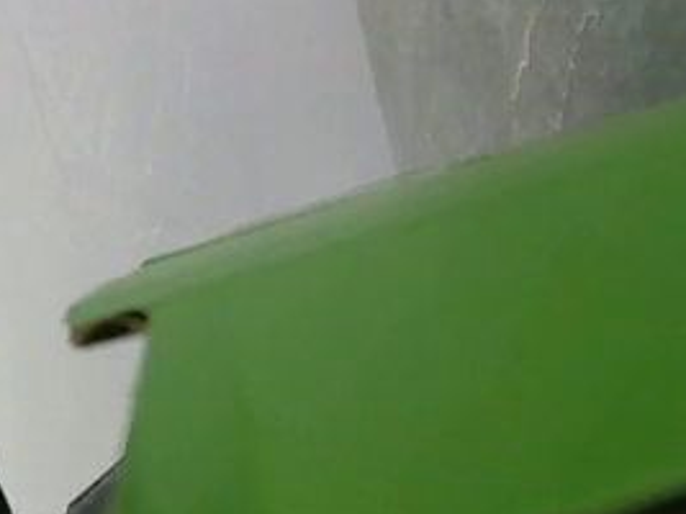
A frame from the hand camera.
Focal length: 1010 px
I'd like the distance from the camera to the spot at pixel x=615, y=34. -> 19.4 centimetres
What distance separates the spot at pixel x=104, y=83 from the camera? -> 63.7 centimetres
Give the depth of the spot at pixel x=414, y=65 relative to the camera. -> 42.5 centimetres
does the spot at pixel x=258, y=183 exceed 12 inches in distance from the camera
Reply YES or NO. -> YES
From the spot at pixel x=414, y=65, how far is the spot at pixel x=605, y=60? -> 22.8 centimetres
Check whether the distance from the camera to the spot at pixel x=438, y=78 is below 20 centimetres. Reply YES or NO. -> NO
